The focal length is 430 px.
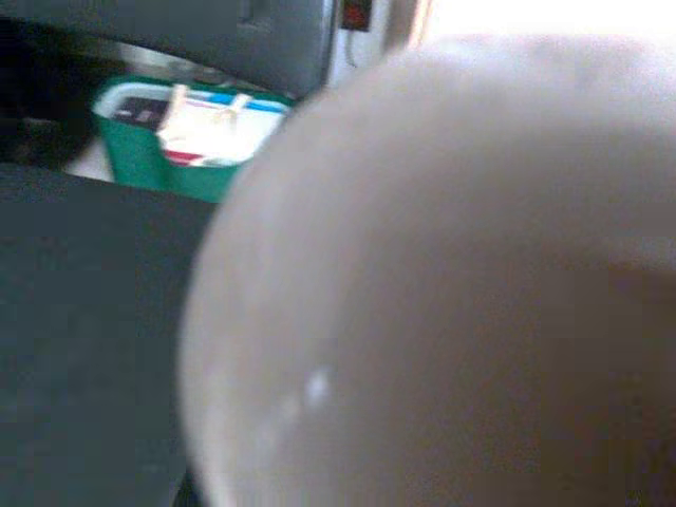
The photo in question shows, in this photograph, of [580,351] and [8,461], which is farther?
[8,461]

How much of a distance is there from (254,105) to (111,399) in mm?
679

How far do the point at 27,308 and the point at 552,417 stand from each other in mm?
401

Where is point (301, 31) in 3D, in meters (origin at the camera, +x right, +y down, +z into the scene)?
(-0.026, -0.135, 0.254)

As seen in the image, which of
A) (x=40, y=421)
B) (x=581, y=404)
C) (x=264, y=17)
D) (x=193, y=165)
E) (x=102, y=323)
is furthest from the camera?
(x=193, y=165)

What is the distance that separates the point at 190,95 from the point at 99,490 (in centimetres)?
74.6

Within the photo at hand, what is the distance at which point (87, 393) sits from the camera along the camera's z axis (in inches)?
12.41

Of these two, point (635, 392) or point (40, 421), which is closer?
point (635, 392)

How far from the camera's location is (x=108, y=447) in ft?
0.964

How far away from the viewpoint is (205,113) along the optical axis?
81.5cm

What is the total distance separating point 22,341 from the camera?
0.334 meters

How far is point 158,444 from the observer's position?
0.300 m

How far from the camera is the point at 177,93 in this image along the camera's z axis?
0.826 meters

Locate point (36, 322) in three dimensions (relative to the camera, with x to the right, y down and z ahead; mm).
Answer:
(-254, 54, 346)

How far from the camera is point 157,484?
0.933ft

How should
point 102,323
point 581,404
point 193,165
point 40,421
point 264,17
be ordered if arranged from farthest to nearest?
point 193,165
point 102,323
point 40,421
point 264,17
point 581,404

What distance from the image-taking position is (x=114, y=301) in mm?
367

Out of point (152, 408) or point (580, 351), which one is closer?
point (580, 351)

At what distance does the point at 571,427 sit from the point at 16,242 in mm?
468

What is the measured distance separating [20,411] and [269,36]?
311mm

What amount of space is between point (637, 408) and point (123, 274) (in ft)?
1.291

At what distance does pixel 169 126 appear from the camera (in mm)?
779

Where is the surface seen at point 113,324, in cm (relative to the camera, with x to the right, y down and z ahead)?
(-19.4, 5.7, 35.3)
